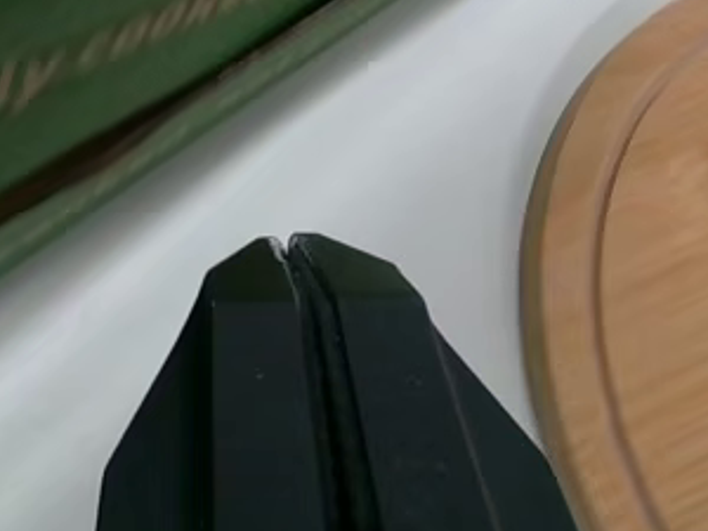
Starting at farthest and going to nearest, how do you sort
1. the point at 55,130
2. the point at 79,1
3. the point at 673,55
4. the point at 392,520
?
1. the point at 673,55
2. the point at 55,130
3. the point at 79,1
4. the point at 392,520

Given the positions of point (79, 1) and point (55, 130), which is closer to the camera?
point (79, 1)

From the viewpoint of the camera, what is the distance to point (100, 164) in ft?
0.49

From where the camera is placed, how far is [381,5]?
0.20 m

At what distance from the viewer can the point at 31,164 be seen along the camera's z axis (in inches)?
5.41

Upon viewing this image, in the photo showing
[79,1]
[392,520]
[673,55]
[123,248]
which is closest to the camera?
[392,520]

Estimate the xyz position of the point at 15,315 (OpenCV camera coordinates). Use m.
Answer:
(-0.060, 0.009, 0.160)

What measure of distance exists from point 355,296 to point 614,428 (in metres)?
0.13

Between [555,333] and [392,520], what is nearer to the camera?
[392,520]

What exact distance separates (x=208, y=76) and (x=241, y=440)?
11.0 centimetres

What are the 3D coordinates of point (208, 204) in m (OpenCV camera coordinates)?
(-0.028, -0.012, 0.179)

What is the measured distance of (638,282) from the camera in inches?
8.01

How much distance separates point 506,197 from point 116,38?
10.5 centimetres

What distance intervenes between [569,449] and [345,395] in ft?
0.40

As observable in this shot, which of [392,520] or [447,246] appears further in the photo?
[447,246]

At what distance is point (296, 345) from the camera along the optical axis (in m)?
0.07

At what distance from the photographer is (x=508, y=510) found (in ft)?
0.22

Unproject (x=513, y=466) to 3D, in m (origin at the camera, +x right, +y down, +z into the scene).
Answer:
(0.011, 0.014, 0.071)

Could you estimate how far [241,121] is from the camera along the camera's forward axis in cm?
18.7

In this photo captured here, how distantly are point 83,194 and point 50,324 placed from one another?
0.083ft

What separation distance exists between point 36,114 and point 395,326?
0.07 meters

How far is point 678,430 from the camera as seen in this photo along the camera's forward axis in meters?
0.20

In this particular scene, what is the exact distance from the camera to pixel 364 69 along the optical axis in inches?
7.86
